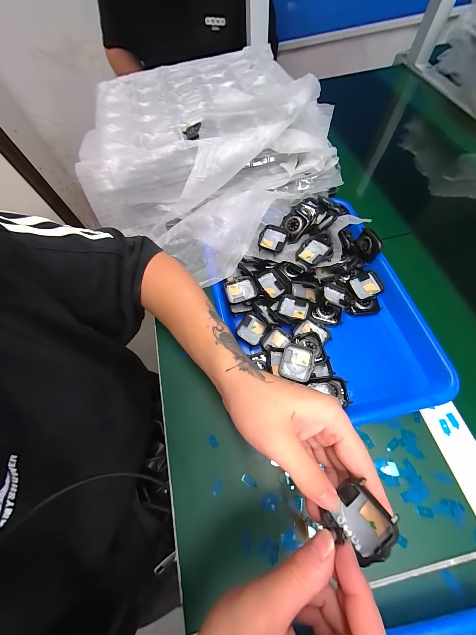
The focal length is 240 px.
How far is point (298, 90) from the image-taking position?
31.4 centimetres

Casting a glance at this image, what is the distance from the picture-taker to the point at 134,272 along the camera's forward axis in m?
0.287

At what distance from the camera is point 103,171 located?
0.312m

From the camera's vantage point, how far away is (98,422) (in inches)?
11.08

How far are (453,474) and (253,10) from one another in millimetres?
772

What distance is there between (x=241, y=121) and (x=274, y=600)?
0.480 metres

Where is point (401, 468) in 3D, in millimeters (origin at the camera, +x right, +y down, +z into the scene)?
(178, 164, 263)

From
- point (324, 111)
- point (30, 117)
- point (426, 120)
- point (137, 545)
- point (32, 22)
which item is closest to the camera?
point (137, 545)

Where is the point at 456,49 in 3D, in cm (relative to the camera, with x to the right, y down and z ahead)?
(49.1, -60.6, 53.6)

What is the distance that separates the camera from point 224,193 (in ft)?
1.218

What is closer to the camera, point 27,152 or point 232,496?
point 232,496

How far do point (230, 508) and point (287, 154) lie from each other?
0.456 m

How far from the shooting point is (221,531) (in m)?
0.255

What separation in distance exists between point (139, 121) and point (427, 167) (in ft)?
2.447

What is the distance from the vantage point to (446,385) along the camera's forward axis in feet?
0.869

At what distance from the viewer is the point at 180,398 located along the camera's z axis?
30.7 cm

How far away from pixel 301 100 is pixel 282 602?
19.06 inches

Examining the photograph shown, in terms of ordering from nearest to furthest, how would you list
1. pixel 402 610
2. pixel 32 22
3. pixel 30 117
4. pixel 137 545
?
pixel 402 610 → pixel 137 545 → pixel 32 22 → pixel 30 117

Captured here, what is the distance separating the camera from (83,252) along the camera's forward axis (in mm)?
253

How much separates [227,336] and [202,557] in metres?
0.225

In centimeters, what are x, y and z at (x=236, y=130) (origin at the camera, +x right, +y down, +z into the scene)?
(-0.2, -25.6, 32.6)

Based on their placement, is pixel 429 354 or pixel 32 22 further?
pixel 32 22

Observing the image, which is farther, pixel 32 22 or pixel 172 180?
pixel 32 22
